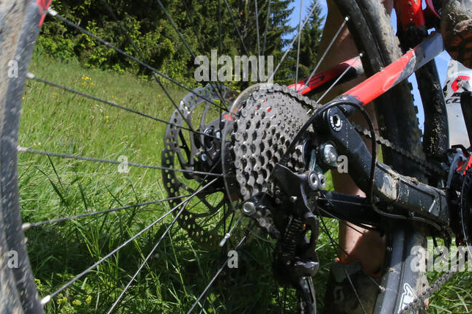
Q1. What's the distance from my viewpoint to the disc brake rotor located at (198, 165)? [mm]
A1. 853 millimetres, roughly.

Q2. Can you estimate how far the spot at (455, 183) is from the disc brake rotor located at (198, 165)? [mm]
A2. 414 millimetres

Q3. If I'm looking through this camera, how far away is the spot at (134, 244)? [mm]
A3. The spot at (134, 244) sits about 1215 millimetres away.

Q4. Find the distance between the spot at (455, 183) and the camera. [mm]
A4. The camera is 1017 millimetres from the spot at (455, 183).

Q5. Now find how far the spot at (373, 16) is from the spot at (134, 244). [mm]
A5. Approximately 586 millimetres.

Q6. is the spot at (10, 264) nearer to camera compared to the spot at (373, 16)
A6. yes

